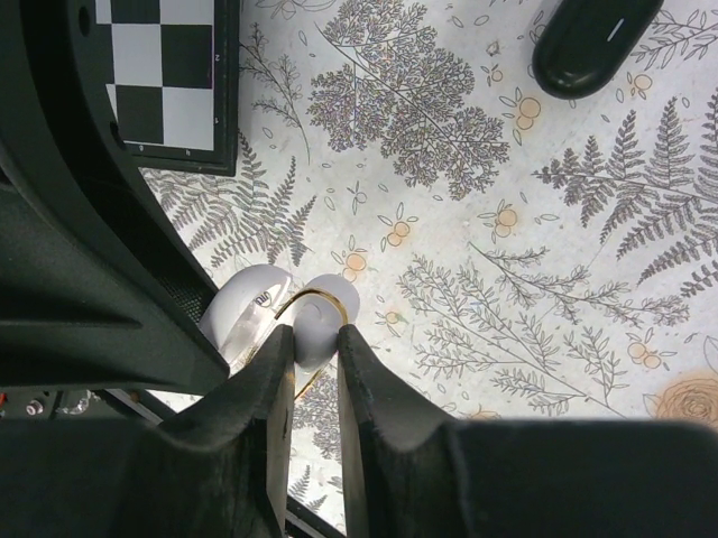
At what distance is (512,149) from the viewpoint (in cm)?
27.5

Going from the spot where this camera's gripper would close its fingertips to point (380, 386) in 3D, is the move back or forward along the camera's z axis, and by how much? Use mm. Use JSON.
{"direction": "back", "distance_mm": 55}

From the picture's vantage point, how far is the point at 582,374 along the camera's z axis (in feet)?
0.981

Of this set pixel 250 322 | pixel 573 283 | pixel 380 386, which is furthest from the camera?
pixel 573 283

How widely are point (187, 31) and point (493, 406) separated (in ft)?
0.975

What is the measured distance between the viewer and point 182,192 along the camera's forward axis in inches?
13.03

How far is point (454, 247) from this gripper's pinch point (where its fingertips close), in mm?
167

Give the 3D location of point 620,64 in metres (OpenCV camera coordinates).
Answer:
(0.124, -0.097, 0.240)

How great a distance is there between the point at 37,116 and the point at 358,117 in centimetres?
20.6

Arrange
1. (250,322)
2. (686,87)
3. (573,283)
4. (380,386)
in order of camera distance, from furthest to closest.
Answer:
(573,283), (686,87), (250,322), (380,386)

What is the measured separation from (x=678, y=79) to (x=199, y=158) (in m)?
0.262

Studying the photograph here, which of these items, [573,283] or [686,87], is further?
[573,283]

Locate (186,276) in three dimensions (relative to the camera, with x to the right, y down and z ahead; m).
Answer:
(-0.058, 0.002, 0.159)

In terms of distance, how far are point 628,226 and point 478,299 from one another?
0.088 metres

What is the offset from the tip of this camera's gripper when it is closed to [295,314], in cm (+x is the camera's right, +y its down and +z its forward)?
(-0.7, -0.6, 0.2)

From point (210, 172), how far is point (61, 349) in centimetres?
18.4

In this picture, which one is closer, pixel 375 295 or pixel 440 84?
pixel 440 84

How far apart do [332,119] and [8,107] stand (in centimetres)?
21.3

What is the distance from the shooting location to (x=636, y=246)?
0.897 feet

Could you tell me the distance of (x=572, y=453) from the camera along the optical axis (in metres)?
0.033

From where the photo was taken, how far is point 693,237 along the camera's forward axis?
0.266 meters

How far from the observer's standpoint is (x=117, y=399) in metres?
0.402

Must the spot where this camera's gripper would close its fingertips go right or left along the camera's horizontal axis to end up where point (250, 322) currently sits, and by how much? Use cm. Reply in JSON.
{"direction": "left", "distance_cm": 2.1}

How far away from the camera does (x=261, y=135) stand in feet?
1.005

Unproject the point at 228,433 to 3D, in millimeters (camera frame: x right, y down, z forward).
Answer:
(-18, 23, 67)

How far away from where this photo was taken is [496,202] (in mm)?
284
